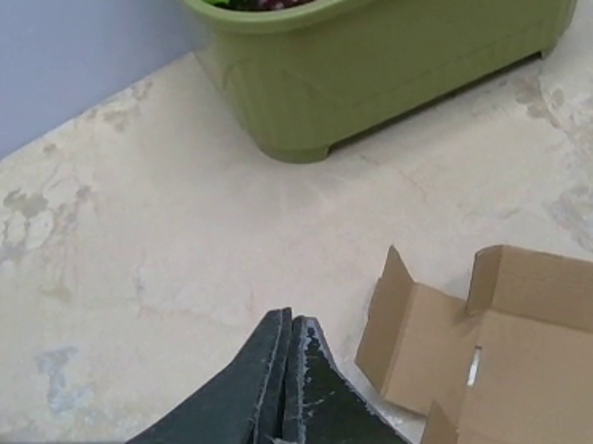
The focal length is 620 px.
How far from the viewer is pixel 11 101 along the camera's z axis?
0.601m

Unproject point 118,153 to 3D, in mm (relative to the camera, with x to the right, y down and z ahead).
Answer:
(-169, -65, 602)

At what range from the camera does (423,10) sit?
46.1cm

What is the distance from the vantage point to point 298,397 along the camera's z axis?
0.093 metres

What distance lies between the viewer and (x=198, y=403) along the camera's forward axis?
0.301 ft

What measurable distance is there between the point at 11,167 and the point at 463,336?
0.452 meters

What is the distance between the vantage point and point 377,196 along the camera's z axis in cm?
52.0

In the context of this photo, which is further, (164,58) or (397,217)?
(164,58)

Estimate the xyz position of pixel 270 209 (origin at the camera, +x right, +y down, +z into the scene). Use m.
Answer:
(-0.022, -0.011, 0.530)

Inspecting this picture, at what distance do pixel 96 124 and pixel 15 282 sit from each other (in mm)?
186

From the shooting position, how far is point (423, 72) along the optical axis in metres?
0.514

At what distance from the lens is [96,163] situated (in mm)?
597

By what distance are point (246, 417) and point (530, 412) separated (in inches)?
14.06

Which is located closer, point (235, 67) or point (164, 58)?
point (235, 67)

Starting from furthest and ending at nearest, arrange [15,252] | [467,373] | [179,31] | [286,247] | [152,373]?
[179,31]
[15,252]
[286,247]
[152,373]
[467,373]

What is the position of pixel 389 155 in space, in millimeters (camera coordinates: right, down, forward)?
(83, -59, 547)

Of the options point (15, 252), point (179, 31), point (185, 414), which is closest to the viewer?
point (185, 414)

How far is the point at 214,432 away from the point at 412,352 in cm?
35.8

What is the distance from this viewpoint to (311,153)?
0.542m

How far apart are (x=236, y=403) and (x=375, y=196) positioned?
0.439 metres

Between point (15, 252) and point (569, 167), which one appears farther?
point (15, 252)

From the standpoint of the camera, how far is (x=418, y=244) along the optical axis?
19.05 inches

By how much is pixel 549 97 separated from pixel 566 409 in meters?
0.297
